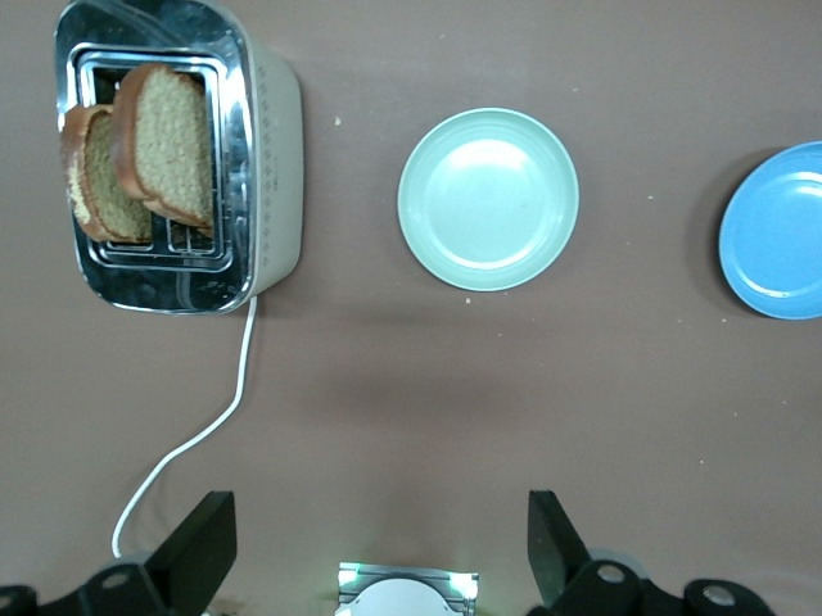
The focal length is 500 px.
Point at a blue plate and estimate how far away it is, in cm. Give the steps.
Location: (772, 223)
Edges: (770, 158), (770, 315)
Span in pixels = 315 - 158 = 157 px
Physical span: about 17.7 cm
Distance = focal length * physical span / span in pixels = 500 * 17.7 / 157 = 56.4 cm
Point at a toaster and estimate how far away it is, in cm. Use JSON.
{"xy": [184, 272], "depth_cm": 41.4}
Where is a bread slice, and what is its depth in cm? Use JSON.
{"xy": [109, 217], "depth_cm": 38.1}
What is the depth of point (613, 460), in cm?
64.7
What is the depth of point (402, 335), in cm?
61.3
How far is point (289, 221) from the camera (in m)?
0.511
